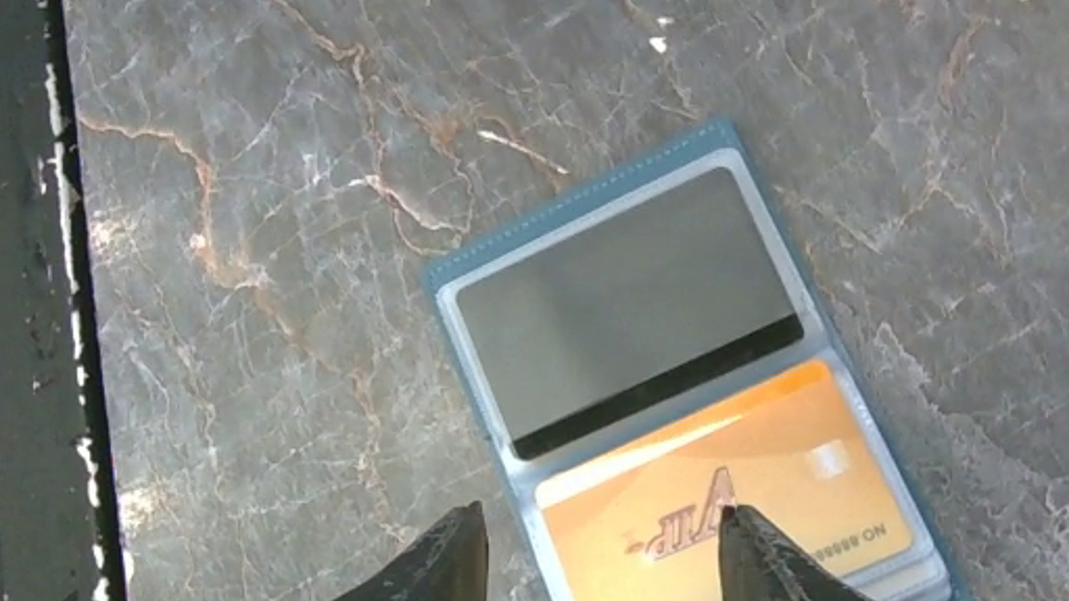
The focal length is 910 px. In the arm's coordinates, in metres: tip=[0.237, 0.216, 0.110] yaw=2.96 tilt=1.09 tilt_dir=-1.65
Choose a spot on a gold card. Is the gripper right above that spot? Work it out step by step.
Gold card: at (767, 451)
Where the gripper would land: (672, 550)
Offset right in the image ≈ 0.025 m
Offset up in the image ≈ 0.025 m
Image right, in the arm's axes = (cos(yaw), sin(yaw)) = (cos(2.96), sin(2.96)) = (-0.984, 0.181)
Image up, in the arm's axes = (-sin(yaw), cos(yaw)) = (-0.181, -0.984)
Move = offset right · image right + offset up · image up = 0.025 · (-0.984, 0.181) + 0.025 · (-0.181, -0.984) = (-0.029, -0.020) m
Goal = tip + move = (0.237, 0.216) + (-0.029, -0.020) = (0.208, 0.196) m
Distance to move = √((-0.029)² + (-0.020)²) = 0.035 m
Lined up (within 0.02 m)? 0.035 ≥ 0.02, so no
